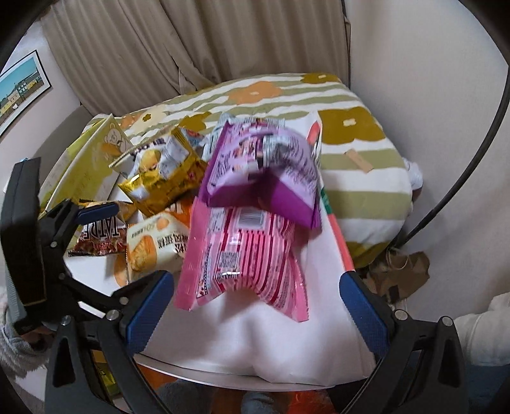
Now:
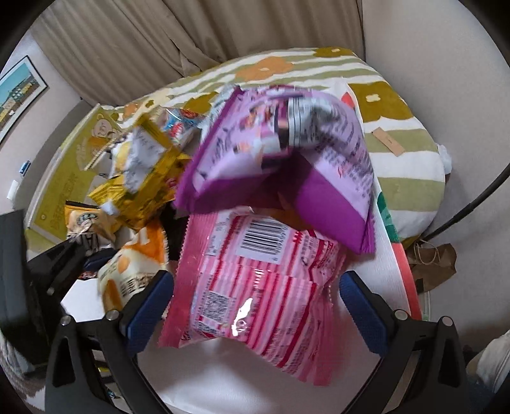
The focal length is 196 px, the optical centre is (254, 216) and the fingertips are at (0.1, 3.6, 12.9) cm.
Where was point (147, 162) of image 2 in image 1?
[177, 159]
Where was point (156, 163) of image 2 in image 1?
[183, 160]
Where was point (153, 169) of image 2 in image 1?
[181, 164]
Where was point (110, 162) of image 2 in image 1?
[132, 163]
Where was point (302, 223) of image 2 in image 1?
[273, 211]
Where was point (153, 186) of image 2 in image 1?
[178, 176]
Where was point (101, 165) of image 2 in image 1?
[123, 165]
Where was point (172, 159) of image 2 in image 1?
[192, 160]
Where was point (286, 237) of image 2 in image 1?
[265, 216]
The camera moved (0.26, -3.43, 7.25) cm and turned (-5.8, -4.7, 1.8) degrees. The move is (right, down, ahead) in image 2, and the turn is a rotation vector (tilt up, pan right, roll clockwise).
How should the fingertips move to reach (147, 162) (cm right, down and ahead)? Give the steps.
Same point in image 1: (177, 159)
Lens distortion: too large to triangulate
Depth by eye ≈ 13.8 cm
Right of the camera ≈ -8.8 cm
Down from the camera ≈ -4.4 cm
Offset = (right, down, depth) − fingertips = (-8.8, -4.4, 13.8) − (0.1, 3.6, 12.9) = (-8.9, -8.0, 0.9) cm
Between the fingers? no
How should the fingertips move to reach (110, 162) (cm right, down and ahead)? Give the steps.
Same point in image 1: (132, 163)
Lens distortion: too large to triangulate
Depth by eye ≈ 17.8 cm
Right of the camera ≈ -17.1 cm
Down from the camera ≈ -6.5 cm
Offset = (right, down, depth) − fingertips = (-17.1, -6.5, 17.8) − (0.1, 3.6, 12.9) = (-17.2, -10.1, 4.9) cm
Between the fingers? no
